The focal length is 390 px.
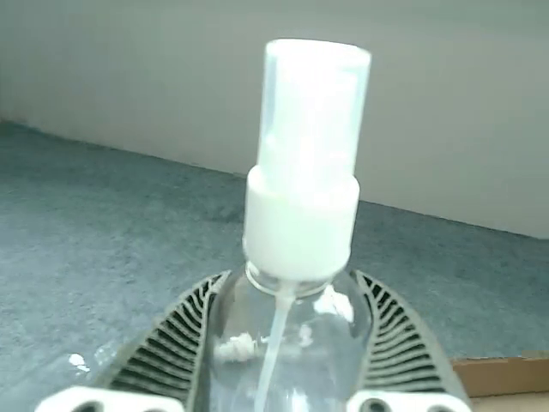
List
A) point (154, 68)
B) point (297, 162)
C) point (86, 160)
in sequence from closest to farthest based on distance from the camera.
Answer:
point (297, 162)
point (154, 68)
point (86, 160)

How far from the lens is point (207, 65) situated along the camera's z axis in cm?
45.8

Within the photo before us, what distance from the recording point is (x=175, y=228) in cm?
44.2

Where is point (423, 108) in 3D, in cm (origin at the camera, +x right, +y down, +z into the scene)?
(14.0, -9.9, 39.3)

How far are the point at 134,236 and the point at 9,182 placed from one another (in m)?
0.229

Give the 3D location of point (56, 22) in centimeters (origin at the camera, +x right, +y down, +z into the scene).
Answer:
(-29.7, -23.8, 50.2)

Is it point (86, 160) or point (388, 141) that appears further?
point (86, 160)

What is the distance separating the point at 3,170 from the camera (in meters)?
0.545

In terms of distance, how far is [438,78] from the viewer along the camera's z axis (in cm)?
37.3

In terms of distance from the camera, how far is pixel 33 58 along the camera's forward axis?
554mm

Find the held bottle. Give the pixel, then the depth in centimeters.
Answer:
(287, 344), 8.5 centimeters

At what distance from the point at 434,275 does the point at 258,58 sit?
0.968ft

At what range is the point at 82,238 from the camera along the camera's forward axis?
428mm

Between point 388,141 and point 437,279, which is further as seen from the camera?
point 388,141

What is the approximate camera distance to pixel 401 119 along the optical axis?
408 mm

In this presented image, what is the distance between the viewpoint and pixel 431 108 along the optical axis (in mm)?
391

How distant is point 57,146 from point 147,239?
29.7 centimetres

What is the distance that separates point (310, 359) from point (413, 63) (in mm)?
356
